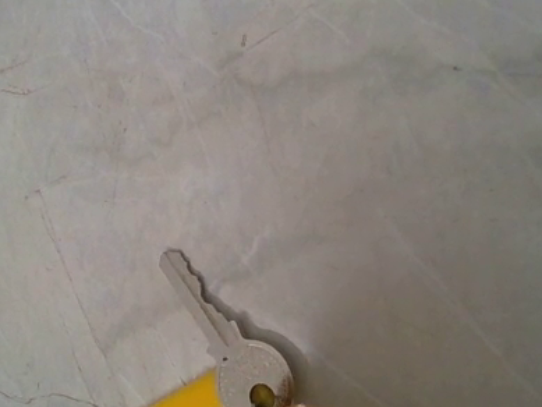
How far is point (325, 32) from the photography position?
90mm

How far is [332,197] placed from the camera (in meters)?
0.092

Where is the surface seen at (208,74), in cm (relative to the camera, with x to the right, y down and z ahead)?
(-1.2, -2.4, 10.2)

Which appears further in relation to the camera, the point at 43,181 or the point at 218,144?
the point at 43,181

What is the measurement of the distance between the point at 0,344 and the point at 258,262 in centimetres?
9.0

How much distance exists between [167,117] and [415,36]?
0.049m

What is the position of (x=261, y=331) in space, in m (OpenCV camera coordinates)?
(-0.002, 0.024, 0.102)

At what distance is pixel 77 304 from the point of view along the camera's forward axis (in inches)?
5.05

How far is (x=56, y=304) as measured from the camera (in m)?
0.132

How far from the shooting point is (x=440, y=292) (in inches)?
3.34

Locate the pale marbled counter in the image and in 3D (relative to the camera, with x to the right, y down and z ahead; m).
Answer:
[438, 106], at (0.025, -0.014, 0.083)

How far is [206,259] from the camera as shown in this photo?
0.107 meters

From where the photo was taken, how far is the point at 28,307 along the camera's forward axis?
5.45 inches

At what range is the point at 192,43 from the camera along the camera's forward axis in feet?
0.339

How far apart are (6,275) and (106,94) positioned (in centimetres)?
6.1

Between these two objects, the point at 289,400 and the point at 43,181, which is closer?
the point at 289,400

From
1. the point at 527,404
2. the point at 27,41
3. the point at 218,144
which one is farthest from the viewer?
the point at 27,41

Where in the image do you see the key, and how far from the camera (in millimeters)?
[226,332], 106 millimeters

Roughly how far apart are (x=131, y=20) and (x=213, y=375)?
2.88 inches
